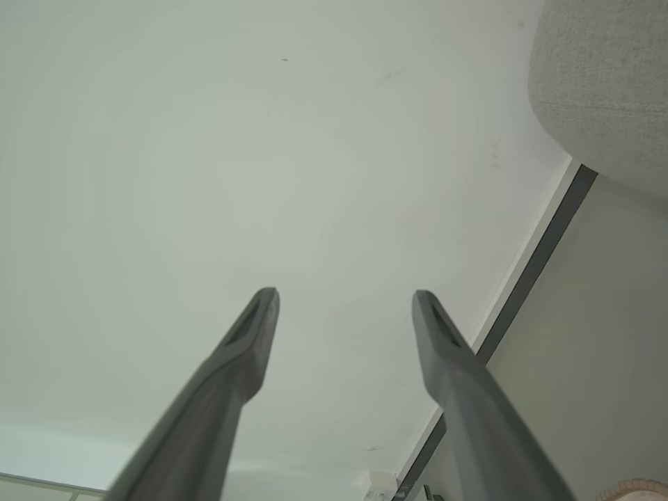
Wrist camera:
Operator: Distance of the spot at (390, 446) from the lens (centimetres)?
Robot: 93.5cm.
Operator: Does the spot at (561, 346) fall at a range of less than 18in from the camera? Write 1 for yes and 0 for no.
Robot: 0
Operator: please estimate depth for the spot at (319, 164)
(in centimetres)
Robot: 61.4cm or so.
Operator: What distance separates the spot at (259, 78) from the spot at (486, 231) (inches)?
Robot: Somewhere around 19.3in.
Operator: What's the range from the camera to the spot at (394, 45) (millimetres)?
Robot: I'd estimate 540mm.
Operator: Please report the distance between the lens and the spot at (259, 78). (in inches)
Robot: Around 22.1in.
